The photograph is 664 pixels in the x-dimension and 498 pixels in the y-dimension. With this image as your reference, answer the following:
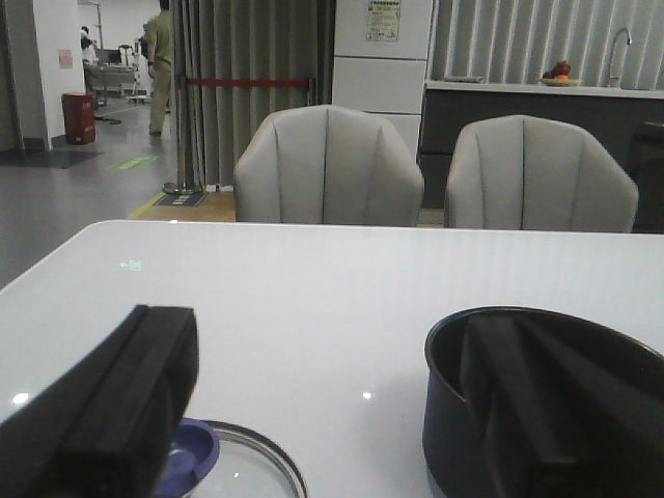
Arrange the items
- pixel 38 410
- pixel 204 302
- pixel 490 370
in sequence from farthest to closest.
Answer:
pixel 204 302 → pixel 490 370 → pixel 38 410

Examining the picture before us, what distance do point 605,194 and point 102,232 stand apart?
3.618ft

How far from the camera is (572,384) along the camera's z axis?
0.267 feet

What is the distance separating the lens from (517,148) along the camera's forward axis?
4.275ft

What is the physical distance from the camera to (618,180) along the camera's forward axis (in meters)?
1.213

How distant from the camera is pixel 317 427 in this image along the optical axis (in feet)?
1.311

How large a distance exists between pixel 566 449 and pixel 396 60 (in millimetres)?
2853

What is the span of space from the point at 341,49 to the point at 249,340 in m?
2.486

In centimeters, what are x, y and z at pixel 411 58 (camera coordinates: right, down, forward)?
(42.3, -90.1, 275.1)

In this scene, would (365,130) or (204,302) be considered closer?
(204,302)

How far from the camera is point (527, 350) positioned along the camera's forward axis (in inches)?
3.70

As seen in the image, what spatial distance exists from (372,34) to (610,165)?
70.58 inches

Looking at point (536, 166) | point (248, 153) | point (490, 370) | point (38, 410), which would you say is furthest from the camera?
point (536, 166)

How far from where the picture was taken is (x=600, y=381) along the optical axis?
0.080 m

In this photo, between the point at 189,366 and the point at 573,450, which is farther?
the point at 189,366

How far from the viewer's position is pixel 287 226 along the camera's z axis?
87.6cm

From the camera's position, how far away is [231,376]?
1.506 feet

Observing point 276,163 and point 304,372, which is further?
point 276,163

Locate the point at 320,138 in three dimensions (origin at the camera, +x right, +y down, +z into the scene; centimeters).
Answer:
(-3.3, -22.3, 129.6)

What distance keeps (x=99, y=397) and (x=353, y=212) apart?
4.017 ft

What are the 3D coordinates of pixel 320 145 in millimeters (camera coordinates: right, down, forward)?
(-33, -204, 1297)

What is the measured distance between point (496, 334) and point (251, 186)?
111.6 centimetres

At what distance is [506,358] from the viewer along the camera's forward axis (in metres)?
0.093
